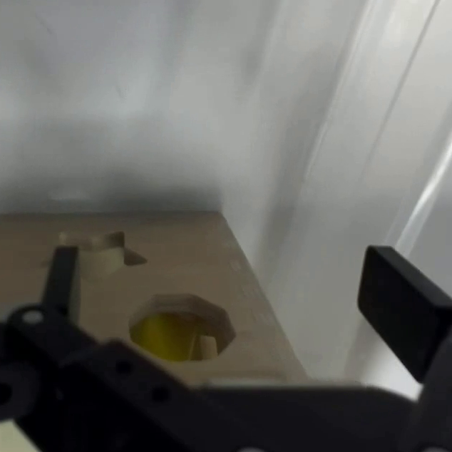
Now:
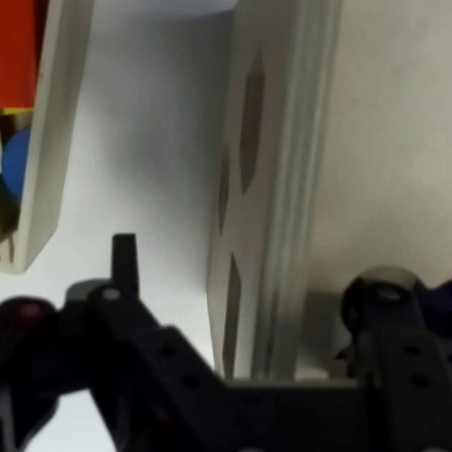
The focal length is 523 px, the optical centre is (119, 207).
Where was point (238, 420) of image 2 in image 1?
on the gripper
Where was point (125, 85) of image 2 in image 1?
out of view
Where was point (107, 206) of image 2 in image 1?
out of view
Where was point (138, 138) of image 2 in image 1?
out of view
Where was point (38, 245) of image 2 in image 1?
out of view
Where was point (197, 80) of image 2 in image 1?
out of view
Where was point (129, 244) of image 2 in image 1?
on the gripper
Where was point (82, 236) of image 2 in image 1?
out of view
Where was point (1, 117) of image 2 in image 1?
out of view
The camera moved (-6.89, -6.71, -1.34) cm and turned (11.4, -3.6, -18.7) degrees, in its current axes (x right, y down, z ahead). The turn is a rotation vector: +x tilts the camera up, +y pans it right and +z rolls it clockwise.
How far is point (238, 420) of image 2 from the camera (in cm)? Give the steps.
Match in image 1: it moves with the camera, so can't triangulate
Depth by eye ~ 7.7 cm
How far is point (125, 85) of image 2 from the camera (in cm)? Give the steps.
Match in image 1: out of view, so can't triangulate
Depth by eye ~ 24.0 cm
